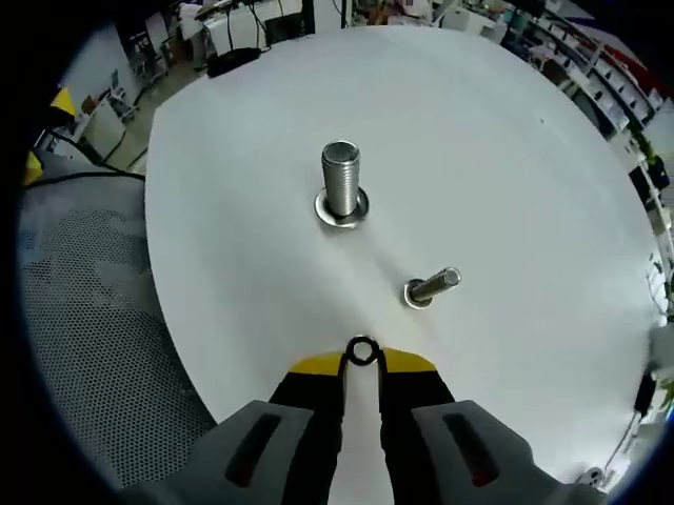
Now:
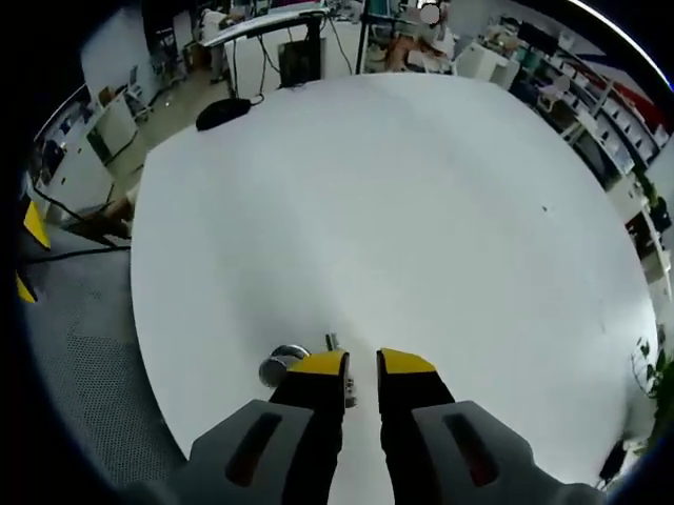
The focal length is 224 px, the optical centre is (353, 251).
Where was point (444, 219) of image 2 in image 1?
[454, 110]
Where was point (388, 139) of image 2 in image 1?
[392, 63]
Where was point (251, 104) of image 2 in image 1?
[260, 51]
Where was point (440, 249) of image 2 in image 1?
[456, 127]
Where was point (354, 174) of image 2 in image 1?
[369, 81]
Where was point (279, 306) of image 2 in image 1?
[318, 165]
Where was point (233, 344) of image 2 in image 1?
[267, 208]
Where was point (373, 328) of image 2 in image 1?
[414, 176]
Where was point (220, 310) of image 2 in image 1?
[252, 182]
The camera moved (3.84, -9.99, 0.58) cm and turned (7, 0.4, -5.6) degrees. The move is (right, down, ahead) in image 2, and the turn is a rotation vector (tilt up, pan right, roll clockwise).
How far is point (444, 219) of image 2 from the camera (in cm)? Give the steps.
Same point in image 1: (454, 110)
Lens distortion: too large to triangulate
Depth ≈ 23.1 cm
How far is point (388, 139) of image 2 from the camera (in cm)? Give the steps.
Same point in image 1: (392, 63)
Lens distortion: too large to triangulate
Depth ≈ 28.7 cm
